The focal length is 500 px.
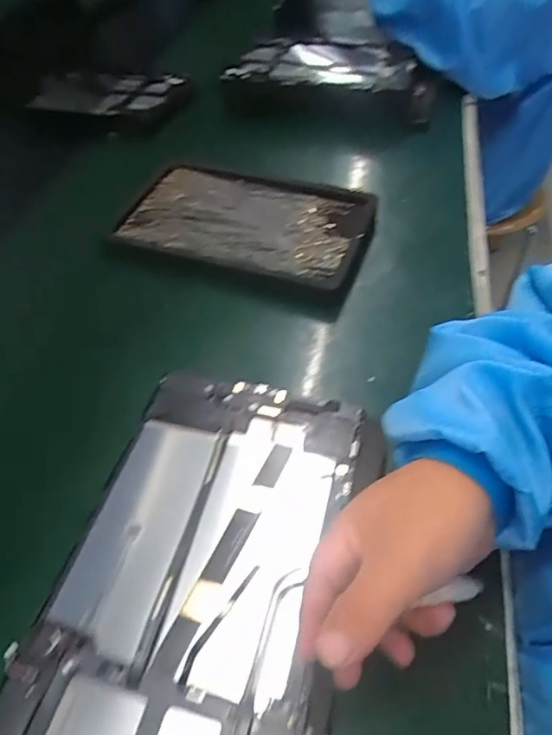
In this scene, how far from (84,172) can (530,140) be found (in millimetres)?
712

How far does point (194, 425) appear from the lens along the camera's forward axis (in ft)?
1.119

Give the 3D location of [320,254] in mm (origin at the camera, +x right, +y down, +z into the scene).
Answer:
(41, -105, 465)

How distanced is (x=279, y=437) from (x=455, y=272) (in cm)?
25.0

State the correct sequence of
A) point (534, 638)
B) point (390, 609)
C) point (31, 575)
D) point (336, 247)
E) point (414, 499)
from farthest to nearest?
point (31, 575)
point (336, 247)
point (534, 638)
point (414, 499)
point (390, 609)

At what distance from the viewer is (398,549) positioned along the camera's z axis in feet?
0.731

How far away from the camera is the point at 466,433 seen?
229 mm

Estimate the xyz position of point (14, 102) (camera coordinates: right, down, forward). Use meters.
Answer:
(-0.376, -0.381, 0.720)

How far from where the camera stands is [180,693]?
245 mm

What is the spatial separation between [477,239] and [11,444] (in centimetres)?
53.8

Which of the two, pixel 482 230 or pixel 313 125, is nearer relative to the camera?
pixel 482 230

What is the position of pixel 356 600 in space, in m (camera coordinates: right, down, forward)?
(0.035, 0.100, 0.215)

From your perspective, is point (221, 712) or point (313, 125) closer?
point (221, 712)

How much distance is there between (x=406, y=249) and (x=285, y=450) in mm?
264

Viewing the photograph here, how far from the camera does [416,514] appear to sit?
0.748ft

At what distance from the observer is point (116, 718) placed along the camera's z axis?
23.9cm

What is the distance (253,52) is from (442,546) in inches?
27.74

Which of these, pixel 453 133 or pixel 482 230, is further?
pixel 453 133

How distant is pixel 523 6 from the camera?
25.53 inches

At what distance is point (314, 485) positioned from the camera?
0.310 metres

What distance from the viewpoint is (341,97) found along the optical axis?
2.056 ft

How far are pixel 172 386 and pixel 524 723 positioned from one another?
283 mm

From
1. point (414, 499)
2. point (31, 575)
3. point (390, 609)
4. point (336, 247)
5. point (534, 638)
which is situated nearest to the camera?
point (390, 609)
